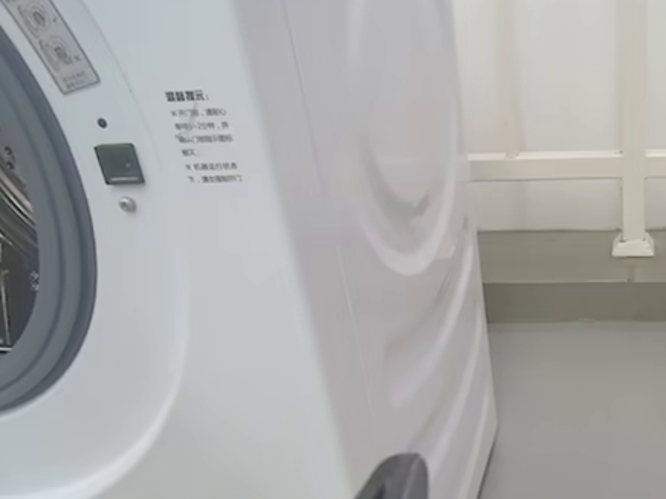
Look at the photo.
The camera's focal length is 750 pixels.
Am I right that the point at x=109, y=438 is closer to the camera than the point at x=488, y=144, or not?
Yes
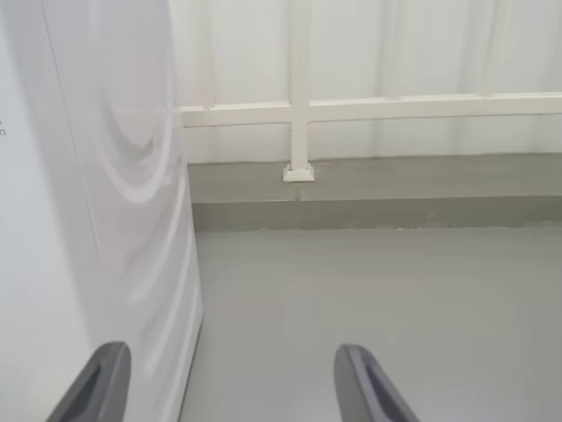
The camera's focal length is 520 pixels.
Am I right that the point at x=414, y=115 is closer to the camera than the point at x=88, y=413, or not?
No
